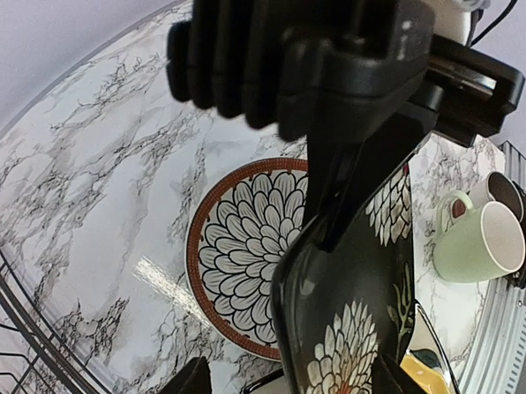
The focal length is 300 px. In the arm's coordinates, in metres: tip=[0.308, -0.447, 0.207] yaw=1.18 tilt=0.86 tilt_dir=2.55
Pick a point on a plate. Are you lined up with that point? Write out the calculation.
Plate: at (248, 219)
Going straight down, the gripper lands at: (250, 356)
Offset right in the image ≈ -0.004 m
Offset up in the image ≈ 0.135 m
Image right, in the arm's axes = (cos(yaw), sin(yaw)) = (cos(1.18), sin(1.18)) = (0.381, 0.925)
Image up, in the arm's axes = (-sin(yaw), cos(yaw)) = (-0.925, 0.381)
Move = offset right · image right + offset up · image up = -0.004 · (0.381, 0.925) + 0.135 · (-0.925, 0.381) = (-0.126, 0.048) m
Goal = tip + move = (0.308, -0.447) + (-0.126, 0.048) = (0.182, -0.399) m
Distance to move = √((-0.126)² + 0.048²) = 0.135 m
Lined up (within 0.02 m)? 0.135 ≥ 0.02, so no
